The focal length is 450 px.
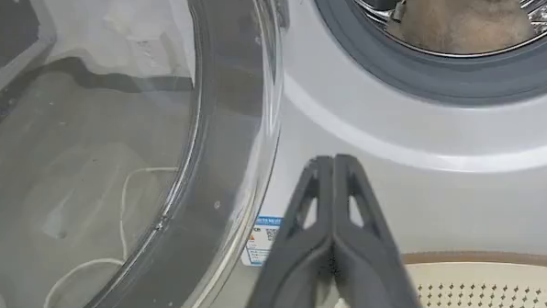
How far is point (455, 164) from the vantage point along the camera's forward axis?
494 mm

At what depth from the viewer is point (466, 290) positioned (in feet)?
1.726

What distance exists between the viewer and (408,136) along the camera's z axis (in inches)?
19.57

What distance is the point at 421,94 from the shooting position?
461mm

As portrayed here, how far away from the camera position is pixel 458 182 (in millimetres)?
502

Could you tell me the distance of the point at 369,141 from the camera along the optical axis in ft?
1.659

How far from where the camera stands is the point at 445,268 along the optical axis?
511 millimetres
